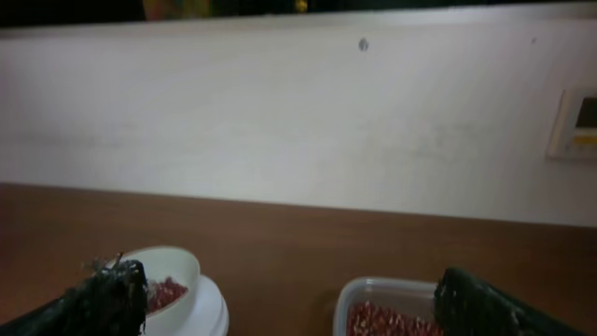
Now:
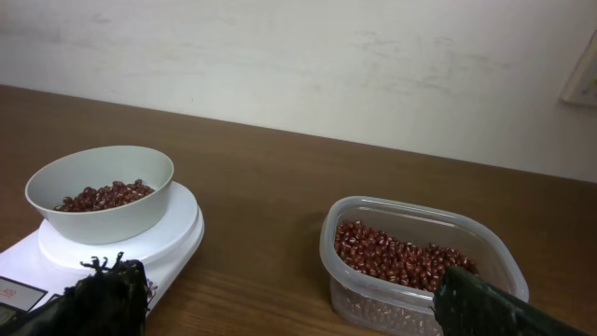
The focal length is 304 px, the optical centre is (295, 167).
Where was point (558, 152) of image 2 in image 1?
[557, 202]
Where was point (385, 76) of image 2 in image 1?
[381, 149]
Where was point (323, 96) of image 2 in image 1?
[326, 171]
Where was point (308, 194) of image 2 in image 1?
[321, 271]
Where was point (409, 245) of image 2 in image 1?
[418, 322]
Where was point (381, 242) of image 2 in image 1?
[390, 321]
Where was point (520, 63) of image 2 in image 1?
[501, 127]
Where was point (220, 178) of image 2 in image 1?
[239, 263]
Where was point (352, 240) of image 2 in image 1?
[362, 324]
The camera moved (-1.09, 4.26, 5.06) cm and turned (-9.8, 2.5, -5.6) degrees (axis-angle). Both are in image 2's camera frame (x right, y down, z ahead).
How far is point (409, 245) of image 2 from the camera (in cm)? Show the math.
In image 1: (418, 322)
Lens distortion: small
Without the rotation = (418, 322) rotated by (9.8, -2.5, 5.6) degrees = (383, 269)
Parallax in x = 383 − 409 = -26 px
Pixels from centre = 383 − 295 = 88 px
Depth = (focal length × move right − pixels from centre × move ahead) ÷ parallax = (304 × (-1.09) − 88 × 5.06) ÷ (-26) = (-331.36 − 445.28) ÷ (-26) = -776.64 ÷ (-26) = 29.9 cm
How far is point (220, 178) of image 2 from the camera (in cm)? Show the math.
In image 1: (239, 263)
Lens distortion: small
Without the rotation = (239, 263) rotated by (9.8, -2.5, 5.6) degrees = (221, 203)
Parallax in y = 203 − 178 = 25 px
Pixels from centre = 203 − 167 = 36 px
Depth = (focal length × move down − pixels from centre × move ahead) ÷ parallax = (304 × 4.26 − 36 × 5.06) ÷ 25 = (1295.04 − 182.16) ÷ 25 = 1112.88 ÷ 25 = 44.5 cm
